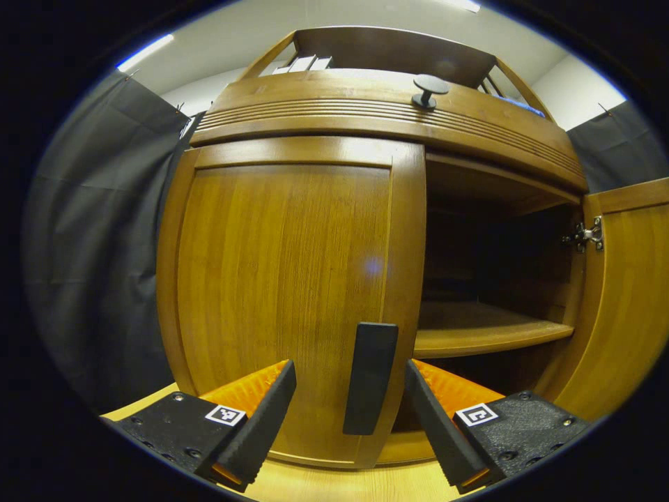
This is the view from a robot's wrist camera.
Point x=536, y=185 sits 16.8 cm from the camera.
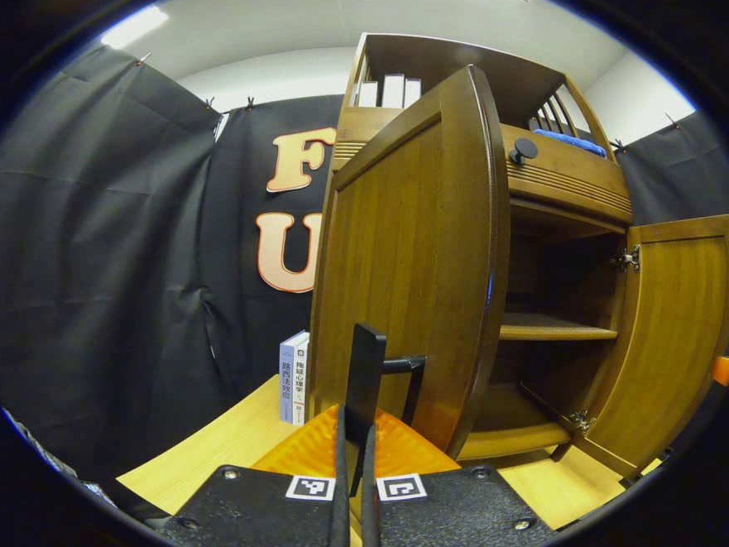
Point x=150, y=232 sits 64.7 cm from the camera.
